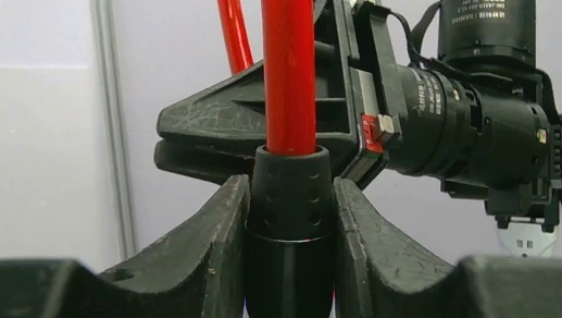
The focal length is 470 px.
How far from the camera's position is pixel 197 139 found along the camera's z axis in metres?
0.184

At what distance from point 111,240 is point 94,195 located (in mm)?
111

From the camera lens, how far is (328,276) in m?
0.120

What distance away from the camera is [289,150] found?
11.6 cm

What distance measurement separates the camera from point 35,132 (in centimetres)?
85.2

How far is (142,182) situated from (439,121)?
0.899 meters

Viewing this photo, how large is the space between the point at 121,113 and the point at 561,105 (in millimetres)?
851

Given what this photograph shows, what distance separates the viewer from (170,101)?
0.981 m

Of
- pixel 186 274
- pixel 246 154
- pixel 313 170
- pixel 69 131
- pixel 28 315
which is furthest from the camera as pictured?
pixel 69 131

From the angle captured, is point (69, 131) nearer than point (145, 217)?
Yes

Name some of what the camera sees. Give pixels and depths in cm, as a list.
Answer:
- black end sleeve (289, 236): 11.6 cm

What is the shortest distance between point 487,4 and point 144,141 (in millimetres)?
864

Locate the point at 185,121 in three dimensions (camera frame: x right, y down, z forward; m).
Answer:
(-0.038, -0.015, 0.186)

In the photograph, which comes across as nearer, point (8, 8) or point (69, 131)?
point (8, 8)

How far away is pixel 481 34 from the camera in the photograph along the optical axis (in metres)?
0.261

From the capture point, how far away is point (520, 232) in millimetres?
514

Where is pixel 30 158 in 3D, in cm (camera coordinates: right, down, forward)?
(-44.3, -0.2, 84.3)

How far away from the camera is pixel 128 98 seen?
1013 mm
